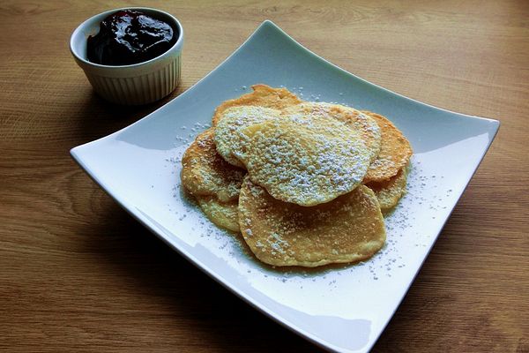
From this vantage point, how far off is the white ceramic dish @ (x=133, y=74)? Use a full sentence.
The white ceramic dish @ (x=133, y=74) is at a depth of 63.7 centimetres.
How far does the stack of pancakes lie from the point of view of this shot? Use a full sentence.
The depth at the stack of pancakes is 54.2 centimetres.
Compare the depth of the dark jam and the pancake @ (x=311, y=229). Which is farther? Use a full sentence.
Seen from the camera, of the dark jam and the pancake @ (x=311, y=229) the further one is the dark jam.
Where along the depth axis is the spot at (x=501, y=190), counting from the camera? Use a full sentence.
Measured from the camera, the spot at (x=501, y=190) is 59.8 centimetres away.
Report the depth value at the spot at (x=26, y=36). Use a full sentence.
In camera coordinates, the spot at (x=26, y=36) has a depth of 74.0 centimetres.
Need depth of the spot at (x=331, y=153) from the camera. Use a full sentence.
The distance between the lens and the spot at (x=331, y=153) is 55.1 centimetres.
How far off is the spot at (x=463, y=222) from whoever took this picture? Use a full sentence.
In camera coordinates, the spot at (x=463, y=222) has a depth of 57.7 centimetres.
